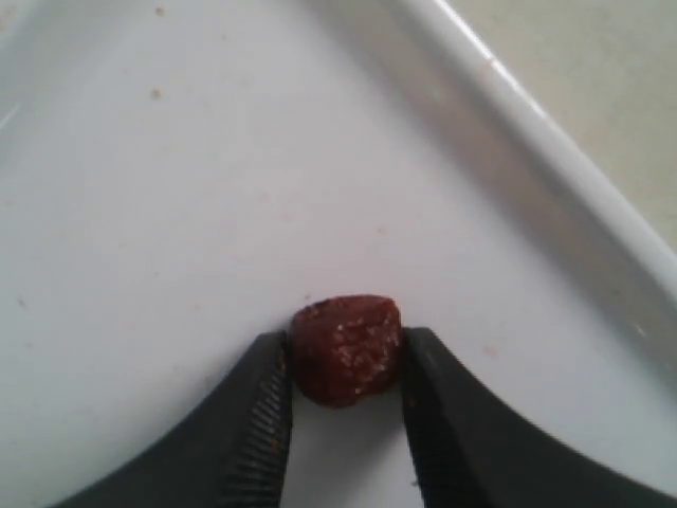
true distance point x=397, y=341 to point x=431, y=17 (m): 0.067
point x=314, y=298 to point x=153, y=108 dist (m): 0.057
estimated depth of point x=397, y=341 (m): 0.109
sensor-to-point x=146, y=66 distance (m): 0.116
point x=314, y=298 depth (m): 0.125
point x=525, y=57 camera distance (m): 0.113
